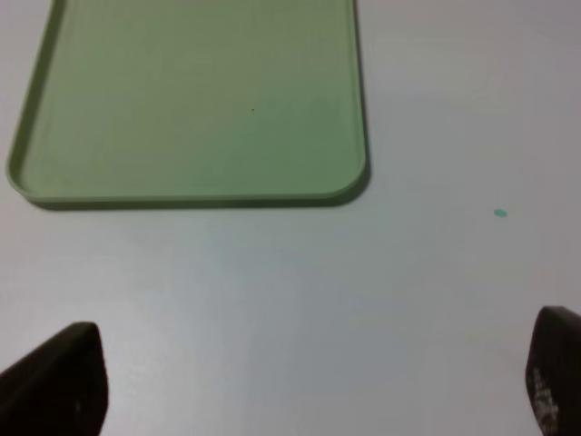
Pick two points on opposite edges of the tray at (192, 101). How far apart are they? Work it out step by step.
Real size ~ 26.8 cm
Opposite edges: (24, 104), (363, 104)
Apparent size = 363 - 24 = 339 px
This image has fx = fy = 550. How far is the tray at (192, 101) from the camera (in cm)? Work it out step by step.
Depth = focal length * real size / apparent size = 550 * 26.8 / 339 = 43.5 cm
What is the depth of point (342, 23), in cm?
48.9
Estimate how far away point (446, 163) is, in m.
0.418
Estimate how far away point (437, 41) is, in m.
0.479
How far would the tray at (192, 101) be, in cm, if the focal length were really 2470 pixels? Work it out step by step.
Depth = focal length * real size / apparent size = 2470 * 26.8 / 339 = 195.3 cm
